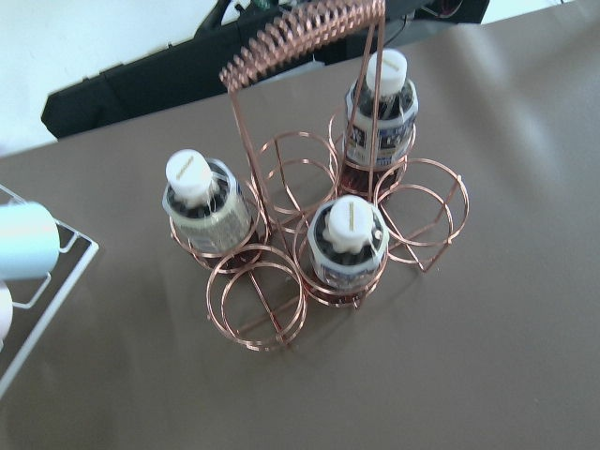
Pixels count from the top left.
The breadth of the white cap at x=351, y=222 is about 3 centimeters.
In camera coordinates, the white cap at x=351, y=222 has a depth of 31 centimeters.
